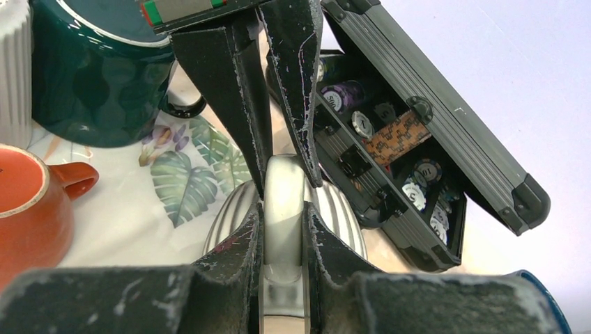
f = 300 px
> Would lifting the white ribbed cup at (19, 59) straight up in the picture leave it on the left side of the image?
yes
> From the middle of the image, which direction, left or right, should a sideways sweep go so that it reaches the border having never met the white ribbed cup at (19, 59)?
right
